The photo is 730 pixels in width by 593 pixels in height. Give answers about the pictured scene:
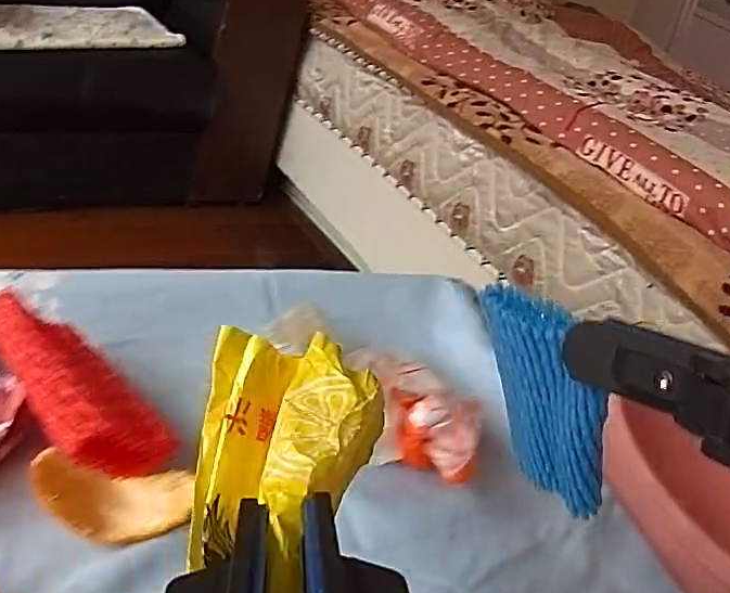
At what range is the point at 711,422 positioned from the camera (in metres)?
0.120

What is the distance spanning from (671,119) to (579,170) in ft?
0.726

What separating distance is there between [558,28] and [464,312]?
5.481 ft

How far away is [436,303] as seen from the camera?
0.443 metres

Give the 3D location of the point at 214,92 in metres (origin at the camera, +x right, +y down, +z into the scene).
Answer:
(-0.305, -0.429, 1.326)

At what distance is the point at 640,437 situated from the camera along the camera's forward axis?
47.0 cm

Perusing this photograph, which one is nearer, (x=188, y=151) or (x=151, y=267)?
(x=151, y=267)

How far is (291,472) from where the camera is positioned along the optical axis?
5.00 inches

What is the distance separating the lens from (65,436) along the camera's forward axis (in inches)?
8.63

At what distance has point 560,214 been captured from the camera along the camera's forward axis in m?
0.885

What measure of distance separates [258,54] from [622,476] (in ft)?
4.009

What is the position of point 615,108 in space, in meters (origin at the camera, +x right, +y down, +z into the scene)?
(0.385, -0.288, 0.945)

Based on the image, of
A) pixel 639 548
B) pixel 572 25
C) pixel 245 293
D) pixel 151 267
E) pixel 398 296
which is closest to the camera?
pixel 639 548

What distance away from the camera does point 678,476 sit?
486 mm

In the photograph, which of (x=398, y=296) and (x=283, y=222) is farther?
(x=283, y=222)

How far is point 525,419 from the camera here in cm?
22.7

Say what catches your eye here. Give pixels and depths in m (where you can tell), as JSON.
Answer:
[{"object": "yellow plastic bag", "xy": [292, 426], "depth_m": 0.135}, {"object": "red foam net", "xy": [74, 385]}, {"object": "black armchair", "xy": [74, 91], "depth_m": 1.144}, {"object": "orange-white wrapper", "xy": [433, 426], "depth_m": 0.314}, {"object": "bed", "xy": [615, 157], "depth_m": 0.854}]

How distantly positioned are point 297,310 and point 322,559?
0.975 feet
